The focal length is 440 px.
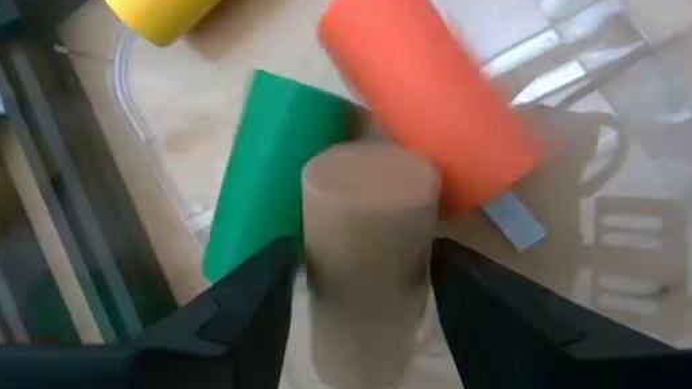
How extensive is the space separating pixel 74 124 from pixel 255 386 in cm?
13.2

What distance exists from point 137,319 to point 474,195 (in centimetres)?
11.8

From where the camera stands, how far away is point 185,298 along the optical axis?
15.5cm

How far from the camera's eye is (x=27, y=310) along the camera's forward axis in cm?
15.9

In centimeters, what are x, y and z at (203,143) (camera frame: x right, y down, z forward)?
(-4.9, -1.8, 14.7)

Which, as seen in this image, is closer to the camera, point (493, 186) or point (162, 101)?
point (493, 186)

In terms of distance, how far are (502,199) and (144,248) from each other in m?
0.124

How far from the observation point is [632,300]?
0.119 m

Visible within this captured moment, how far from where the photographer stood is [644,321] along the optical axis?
0.119 metres

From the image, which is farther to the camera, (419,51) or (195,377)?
(419,51)

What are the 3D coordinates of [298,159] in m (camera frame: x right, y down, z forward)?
(-0.012, -0.009, 0.108)

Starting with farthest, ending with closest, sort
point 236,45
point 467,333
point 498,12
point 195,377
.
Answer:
point 236,45, point 498,12, point 467,333, point 195,377

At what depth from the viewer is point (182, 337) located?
0.061m

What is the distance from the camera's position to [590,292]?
0.121 metres

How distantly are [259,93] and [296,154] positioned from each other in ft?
0.060

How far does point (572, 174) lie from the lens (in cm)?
12.0

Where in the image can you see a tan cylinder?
(366, 264)

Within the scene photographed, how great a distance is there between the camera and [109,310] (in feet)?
0.487
